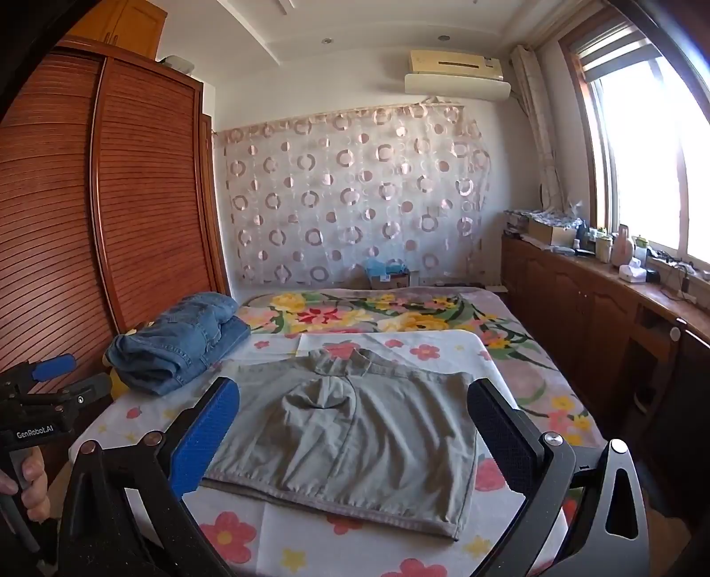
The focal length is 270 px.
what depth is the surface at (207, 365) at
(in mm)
~469 millimeters

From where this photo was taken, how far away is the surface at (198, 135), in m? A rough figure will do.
~1.16 meters

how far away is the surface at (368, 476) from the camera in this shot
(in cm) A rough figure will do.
~25 centimeters

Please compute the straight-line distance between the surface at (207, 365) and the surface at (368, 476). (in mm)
~375 millimeters

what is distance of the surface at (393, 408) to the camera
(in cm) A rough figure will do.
~35 centimeters

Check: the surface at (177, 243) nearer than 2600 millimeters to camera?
Yes

